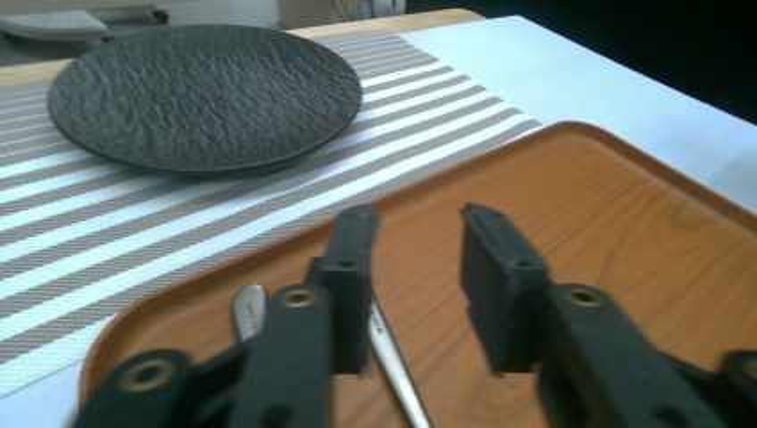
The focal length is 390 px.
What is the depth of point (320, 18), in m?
1.688
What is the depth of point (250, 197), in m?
0.236
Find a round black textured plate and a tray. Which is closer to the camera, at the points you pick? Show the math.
Round black textured plate: pixel (199, 98), depth: about 28.8 cm
Tray: pixel (634, 234), depth: about 25.5 cm
Comparison: 25.5 < 28.8
Closer to the camera: tray
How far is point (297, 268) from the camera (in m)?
0.201
